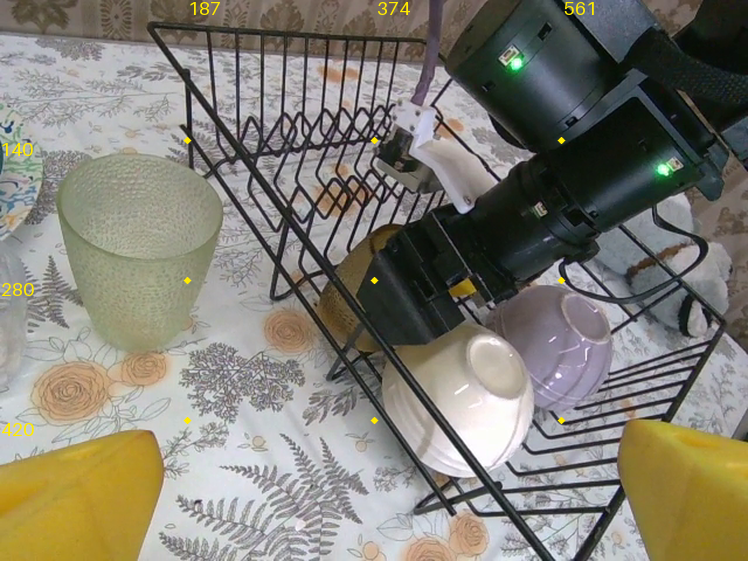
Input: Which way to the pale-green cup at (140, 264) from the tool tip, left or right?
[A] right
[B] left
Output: B
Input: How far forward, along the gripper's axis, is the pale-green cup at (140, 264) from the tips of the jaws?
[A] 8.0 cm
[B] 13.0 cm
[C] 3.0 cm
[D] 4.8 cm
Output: B
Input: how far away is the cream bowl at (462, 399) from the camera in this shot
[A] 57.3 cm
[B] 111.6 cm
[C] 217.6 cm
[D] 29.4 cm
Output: D
